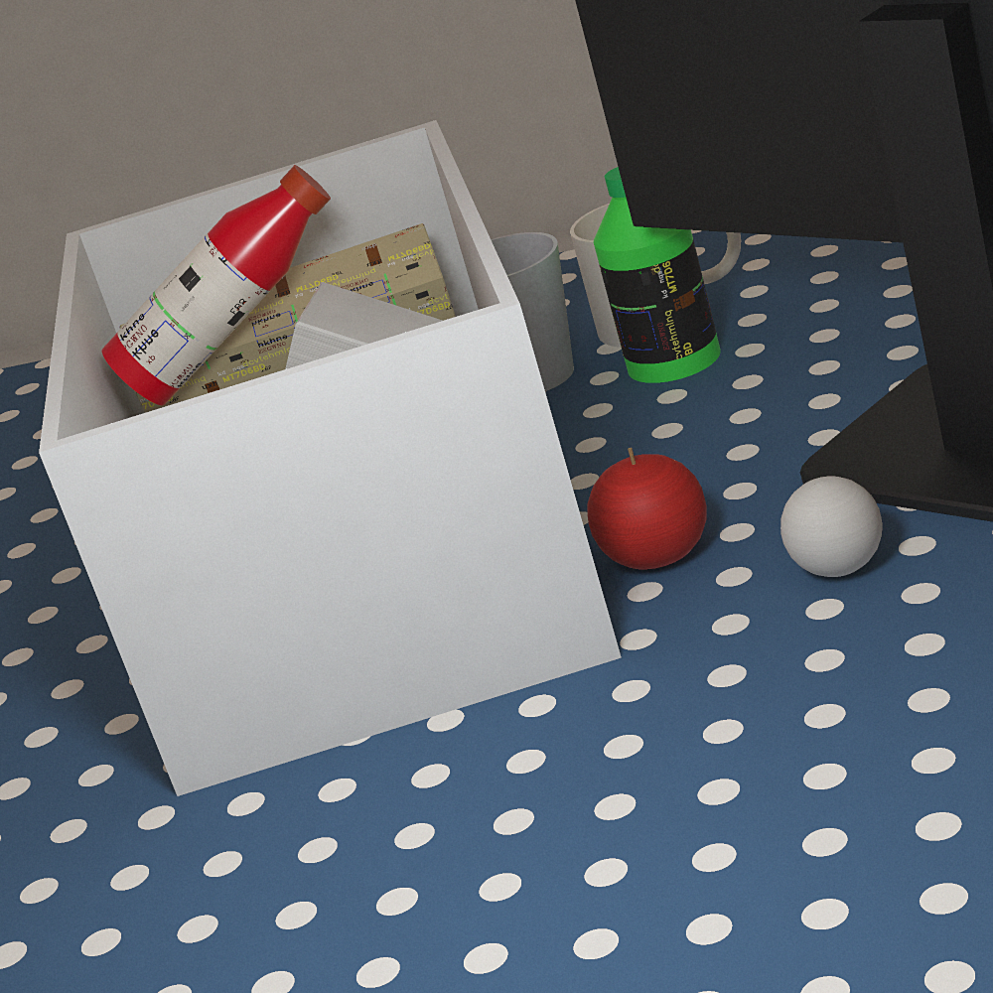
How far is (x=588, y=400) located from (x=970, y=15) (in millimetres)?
455

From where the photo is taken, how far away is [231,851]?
116.8 centimetres

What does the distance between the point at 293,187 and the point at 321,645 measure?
11.65 inches

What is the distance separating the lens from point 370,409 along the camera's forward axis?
115.5cm

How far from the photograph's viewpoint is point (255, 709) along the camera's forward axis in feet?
3.994

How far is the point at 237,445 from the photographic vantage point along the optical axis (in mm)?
1153

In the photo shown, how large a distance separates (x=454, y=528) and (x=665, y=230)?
1.321 feet

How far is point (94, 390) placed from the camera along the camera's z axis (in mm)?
1329

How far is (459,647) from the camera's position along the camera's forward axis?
122.0 centimetres

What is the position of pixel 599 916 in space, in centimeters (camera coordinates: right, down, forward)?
(4.8, 19.7, 103.5)

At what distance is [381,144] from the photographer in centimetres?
147.8

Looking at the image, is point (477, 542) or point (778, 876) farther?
point (477, 542)

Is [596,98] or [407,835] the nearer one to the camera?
[407,835]

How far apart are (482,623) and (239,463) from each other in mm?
164

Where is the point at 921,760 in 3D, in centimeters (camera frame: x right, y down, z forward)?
(20.7, 12.8, 107.5)

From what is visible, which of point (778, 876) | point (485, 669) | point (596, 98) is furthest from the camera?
point (596, 98)

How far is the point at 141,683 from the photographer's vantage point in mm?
1201
